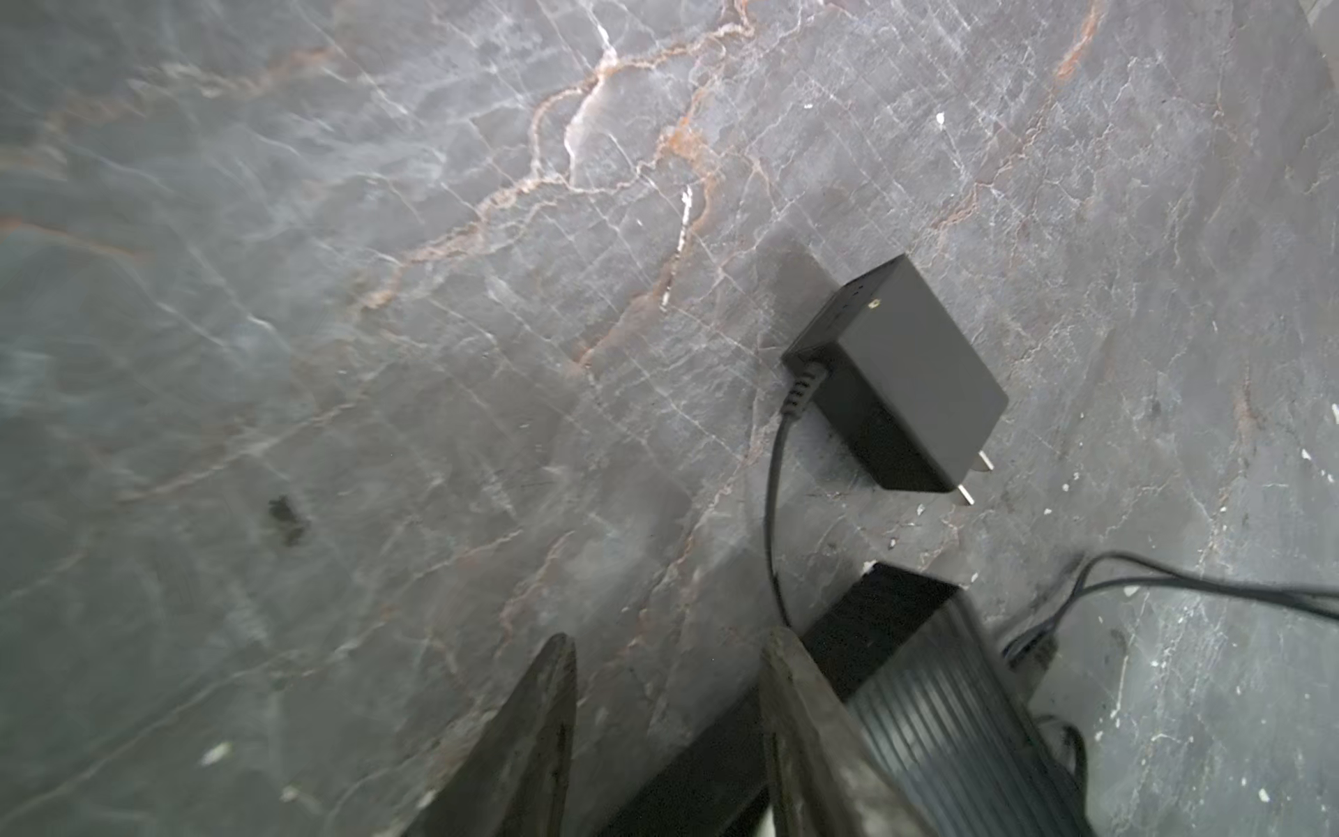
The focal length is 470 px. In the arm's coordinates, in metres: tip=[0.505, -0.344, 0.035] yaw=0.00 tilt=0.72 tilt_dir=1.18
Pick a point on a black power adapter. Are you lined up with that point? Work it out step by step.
Black power adapter: pixel (909, 396)
Spot straight below the gripper: (639, 641)
Gap right in the image ≈ 0.062 m
Gap up in the image ≈ 0.053 m
Image right, in the arm's axes = (cos(yaw), sin(yaw)) = (cos(0.00), sin(0.00)) = (1.000, 0.000)
Image up, in the arm's axes = (-sin(yaw), cos(yaw)) = (0.000, 1.000)
Move = gap right × image right + gap up × image up = 0.062 × (1.000, 0.000) + 0.053 × (0.000, 1.000) = (0.062, 0.053) m
New position = tip + move = (0.505, -0.344) + (0.062, 0.053) = (0.567, -0.291) m
Length of the move = √(0.062² + 0.053²) = 0.082 m
Lined up (within 0.02 m)? 0.082 ≥ 0.02, so no
